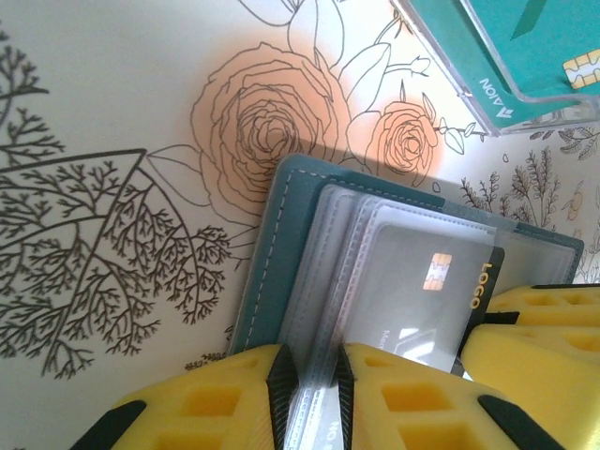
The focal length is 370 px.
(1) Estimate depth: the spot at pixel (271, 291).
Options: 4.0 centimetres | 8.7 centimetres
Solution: 8.7 centimetres
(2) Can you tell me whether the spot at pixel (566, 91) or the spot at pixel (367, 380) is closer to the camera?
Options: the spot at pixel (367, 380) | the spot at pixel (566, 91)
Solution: the spot at pixel (367, 380)
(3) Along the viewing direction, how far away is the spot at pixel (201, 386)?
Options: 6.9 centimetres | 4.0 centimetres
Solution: 6.9 centimetres
